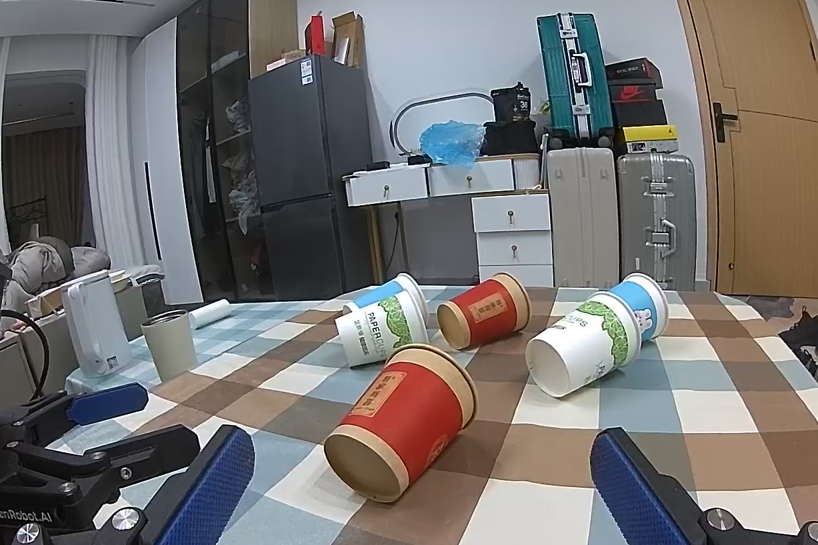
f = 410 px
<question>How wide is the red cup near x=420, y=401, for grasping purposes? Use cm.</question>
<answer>~5.9 cm</answer>
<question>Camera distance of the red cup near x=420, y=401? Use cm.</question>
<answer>~23.9 cm</answer>
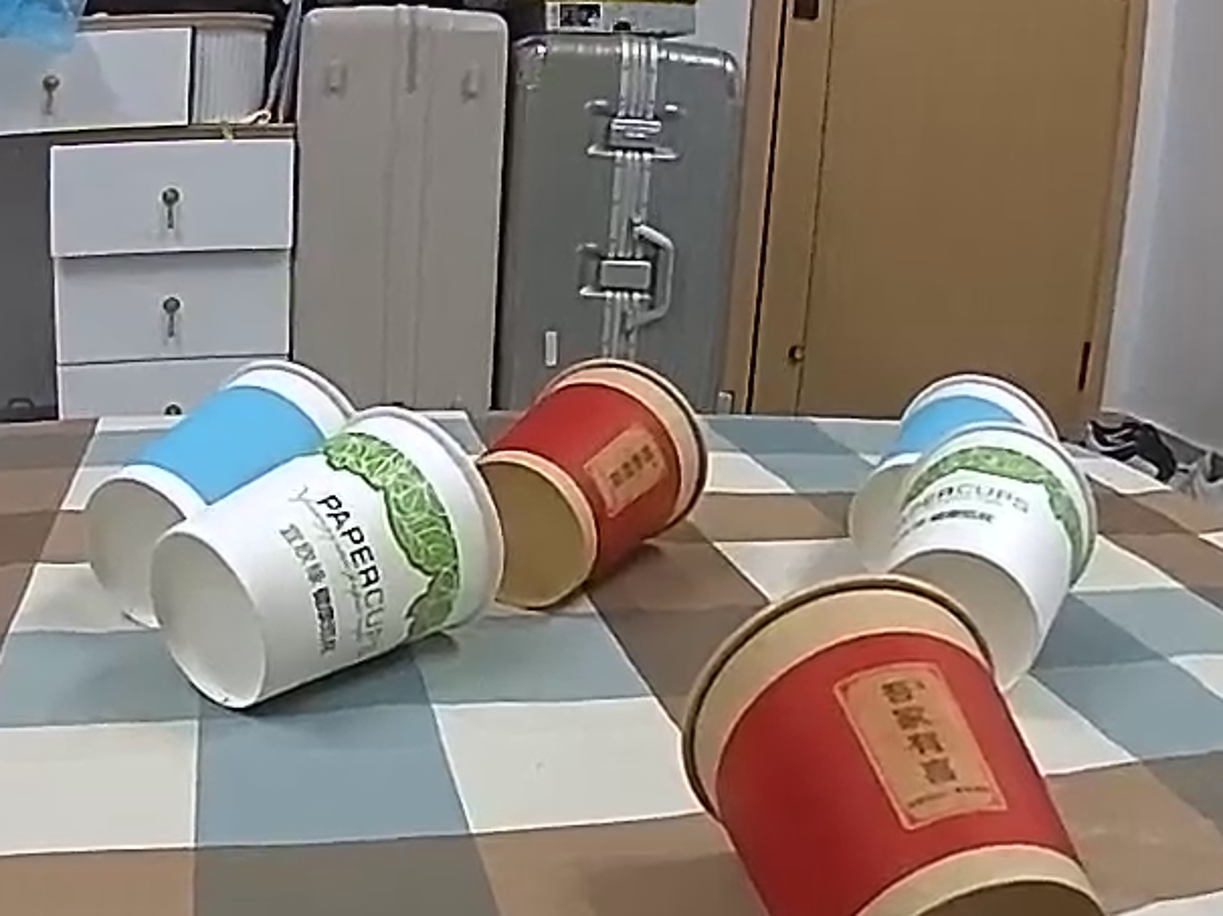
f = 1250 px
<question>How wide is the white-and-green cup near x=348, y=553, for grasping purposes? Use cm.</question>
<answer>~6.0 cm</answer>
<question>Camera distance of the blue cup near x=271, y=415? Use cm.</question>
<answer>~40.0 cm</answer>
